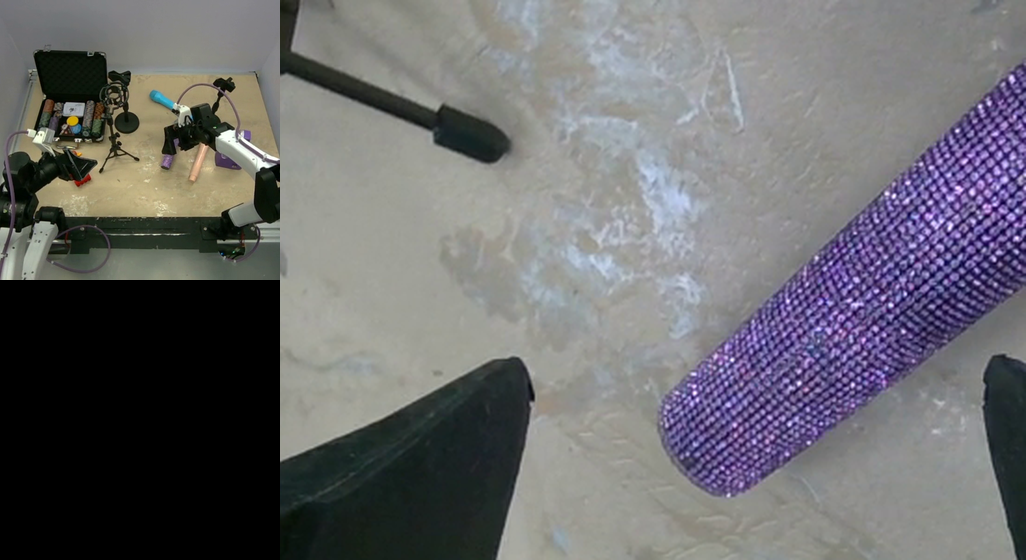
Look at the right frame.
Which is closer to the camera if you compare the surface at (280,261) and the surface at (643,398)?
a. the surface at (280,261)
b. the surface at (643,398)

b

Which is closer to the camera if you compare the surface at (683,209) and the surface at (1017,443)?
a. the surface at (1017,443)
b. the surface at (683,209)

a

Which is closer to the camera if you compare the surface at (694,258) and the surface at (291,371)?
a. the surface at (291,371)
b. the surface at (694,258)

b

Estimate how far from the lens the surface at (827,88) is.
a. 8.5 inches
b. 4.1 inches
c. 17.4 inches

a

